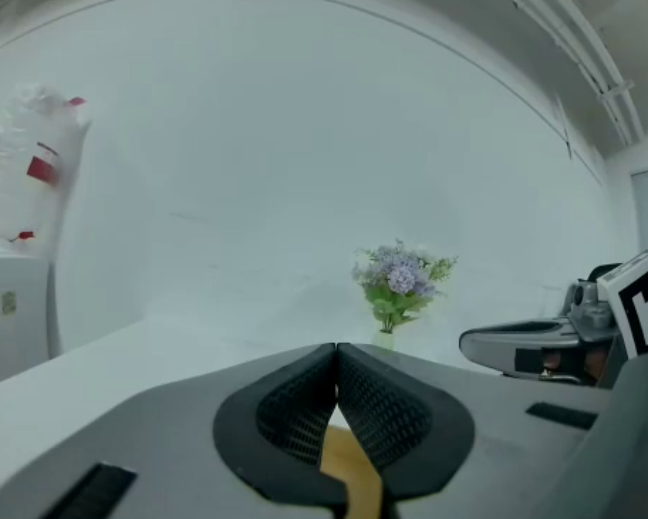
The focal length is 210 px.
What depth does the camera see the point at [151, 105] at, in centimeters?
Approximately 49.3 cm.

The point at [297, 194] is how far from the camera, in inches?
Approximately 22.9 in.

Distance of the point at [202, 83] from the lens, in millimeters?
Approximately 522 mm.

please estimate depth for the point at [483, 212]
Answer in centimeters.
Approximately 71.3 cm.

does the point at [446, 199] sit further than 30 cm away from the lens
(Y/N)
Y.

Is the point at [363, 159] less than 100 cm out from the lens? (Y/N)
Y.

